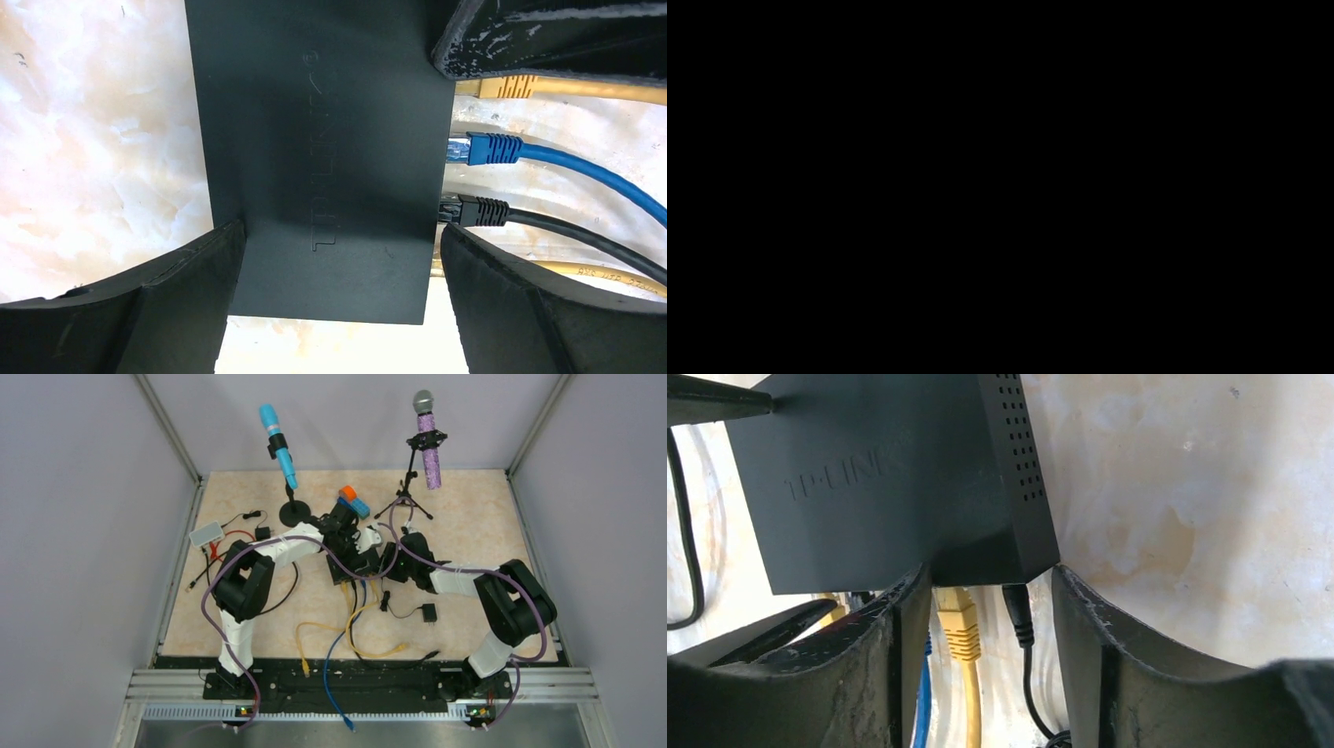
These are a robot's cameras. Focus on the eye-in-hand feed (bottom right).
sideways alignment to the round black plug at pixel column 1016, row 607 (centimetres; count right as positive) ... 0.9
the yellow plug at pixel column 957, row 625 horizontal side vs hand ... left
